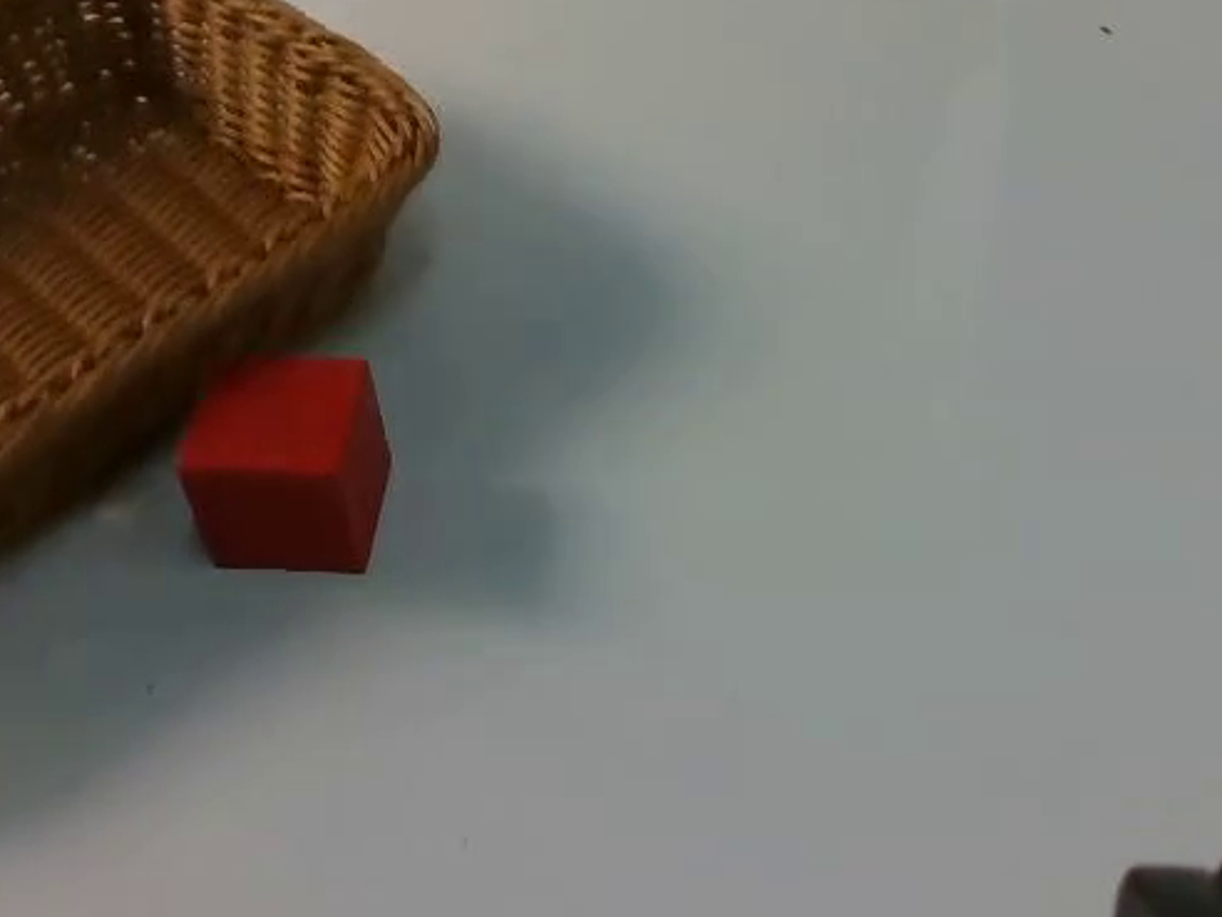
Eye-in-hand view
What gripper opening do I need for the cube? Tell me briefly. -> Maybe 7.0 centimeters.
how far apart the cube at [289, 460] and the basket at [75, 147]
Answer in a sentence. -> I'd say 24.1 centimeters.
What's the depth of the cube in this frame? Tell me briefly. -> Somewhere near 45.2 centimeters.
Let me know the depth of the basket. Answer in a sentence. -> It's about 61.0 centimeters away.
